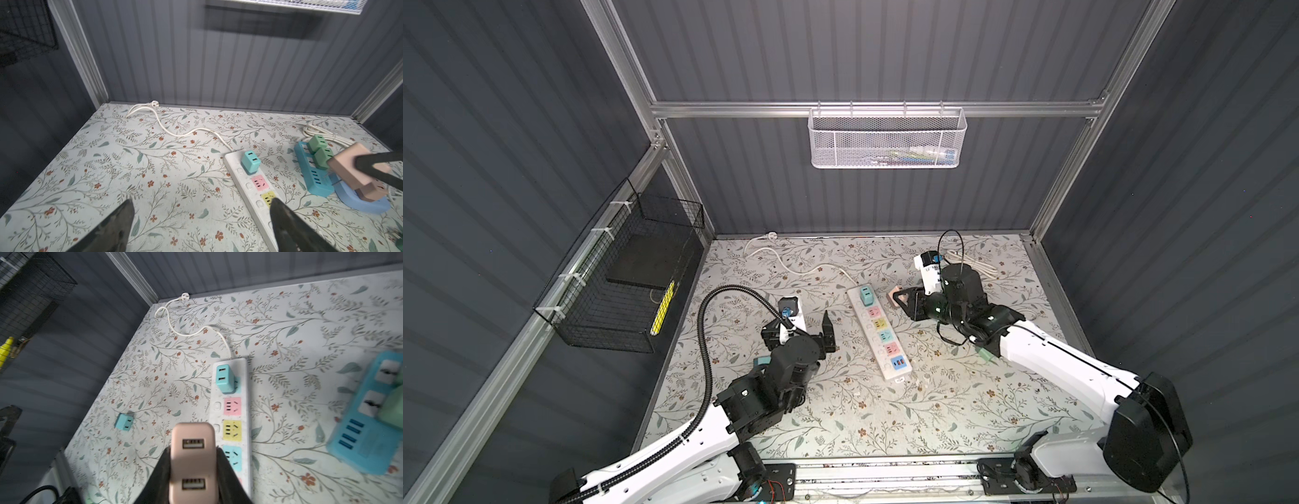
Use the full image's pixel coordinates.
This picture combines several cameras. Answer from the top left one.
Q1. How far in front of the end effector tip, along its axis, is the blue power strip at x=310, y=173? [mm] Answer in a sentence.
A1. The forward offset of the blue power strip at x=310, y=173 from the gripper's fingertips along the gripper's pointing direction is 229mm.

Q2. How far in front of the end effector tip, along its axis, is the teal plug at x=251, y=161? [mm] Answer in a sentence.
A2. The forward offset of the teal plug at x=251, y=161 from the gripper's fingertips along the gripper's pointing direction is 207mm.

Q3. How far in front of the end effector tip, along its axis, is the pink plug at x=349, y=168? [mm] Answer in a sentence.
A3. The forward offset of the pink plug at x=349, y=168 from the gripper's fingertips along the gripper's pointing direction is 77mm.

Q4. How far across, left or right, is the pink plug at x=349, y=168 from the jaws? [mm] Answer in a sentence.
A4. The sideways correction needed to align the end effector with the pink plug at x=349, y=168 is 192mm right.

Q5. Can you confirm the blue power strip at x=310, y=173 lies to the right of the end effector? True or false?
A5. True.

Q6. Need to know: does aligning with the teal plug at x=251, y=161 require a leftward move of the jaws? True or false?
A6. False.

